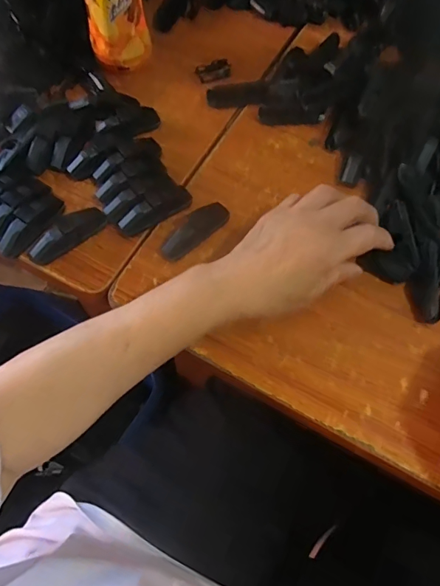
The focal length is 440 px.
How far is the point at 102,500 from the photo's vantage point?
42.1 cm

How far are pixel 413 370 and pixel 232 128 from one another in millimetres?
308

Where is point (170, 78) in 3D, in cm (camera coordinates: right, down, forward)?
(-5.7, -25.1, 51.7)

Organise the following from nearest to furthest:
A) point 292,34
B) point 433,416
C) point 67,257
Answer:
point 433,416
point 67,257
point 292,34

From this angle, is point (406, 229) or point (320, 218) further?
point (406, 229)

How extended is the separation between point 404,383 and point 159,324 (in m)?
0.208

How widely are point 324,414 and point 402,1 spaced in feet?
1.694

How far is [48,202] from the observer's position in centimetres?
41.6

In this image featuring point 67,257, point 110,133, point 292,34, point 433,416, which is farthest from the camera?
point 292,34

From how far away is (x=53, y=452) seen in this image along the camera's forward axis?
32.6 centimetres

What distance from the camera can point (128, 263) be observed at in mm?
406

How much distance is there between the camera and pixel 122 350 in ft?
1.064

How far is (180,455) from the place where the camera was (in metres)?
0.445

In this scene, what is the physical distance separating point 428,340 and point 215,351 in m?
0.186

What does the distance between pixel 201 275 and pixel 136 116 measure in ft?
0.745

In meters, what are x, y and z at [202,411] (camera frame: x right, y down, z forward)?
(-0.018, 0.124, 0.461)

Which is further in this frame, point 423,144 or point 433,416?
point 423,144

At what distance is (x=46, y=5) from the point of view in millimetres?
501

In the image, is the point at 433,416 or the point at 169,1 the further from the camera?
the point at 169,1

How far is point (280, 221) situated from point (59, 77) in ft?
1.102

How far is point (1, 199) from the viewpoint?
0.412m

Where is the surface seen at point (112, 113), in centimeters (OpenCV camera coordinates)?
(-11.4, -19.0, 46.8)

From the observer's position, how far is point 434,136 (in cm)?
43.8
